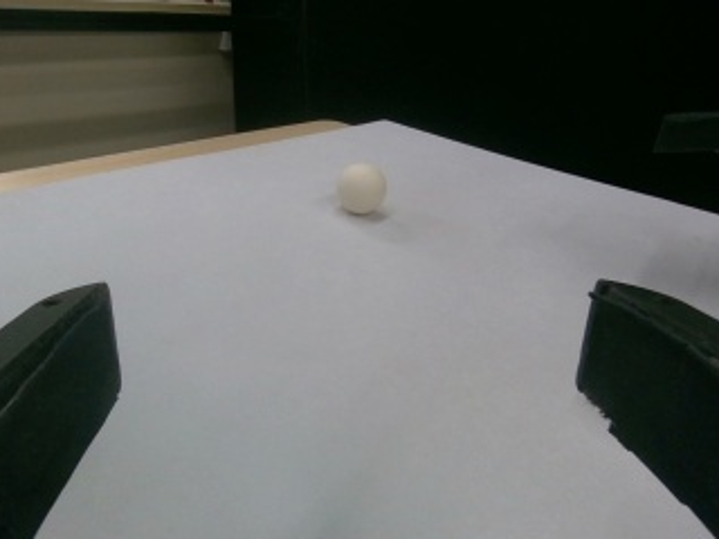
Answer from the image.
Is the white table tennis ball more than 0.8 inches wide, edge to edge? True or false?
True.
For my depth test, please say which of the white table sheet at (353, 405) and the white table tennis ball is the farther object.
The white table tennis ball.
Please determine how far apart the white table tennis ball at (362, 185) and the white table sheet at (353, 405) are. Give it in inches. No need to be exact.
8 inches.
